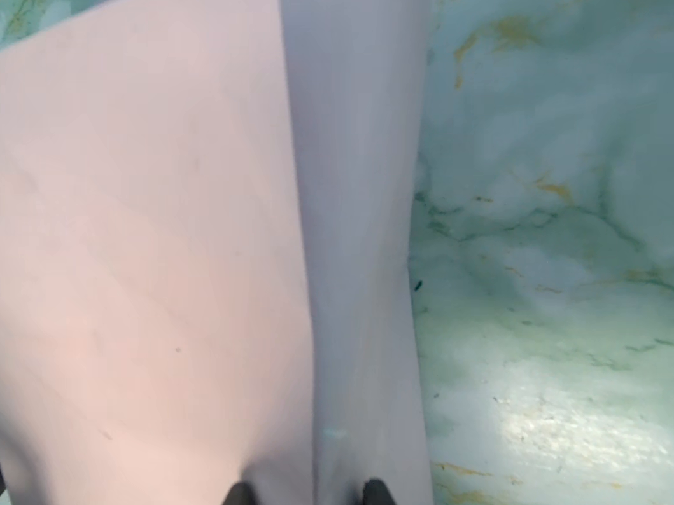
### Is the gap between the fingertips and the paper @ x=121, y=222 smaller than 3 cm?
no

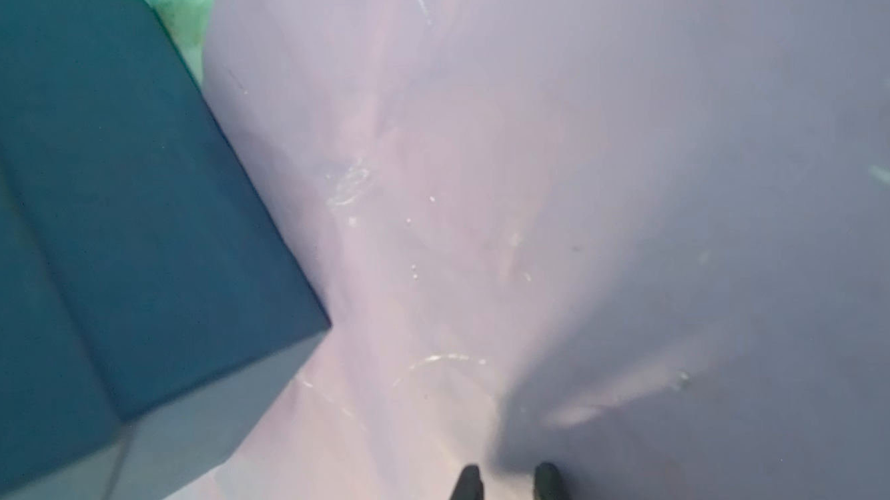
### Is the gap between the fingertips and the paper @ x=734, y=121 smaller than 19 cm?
yes

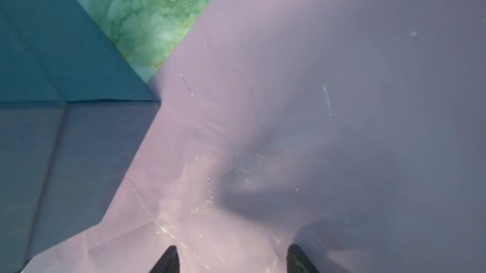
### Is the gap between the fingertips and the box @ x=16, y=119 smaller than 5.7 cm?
no

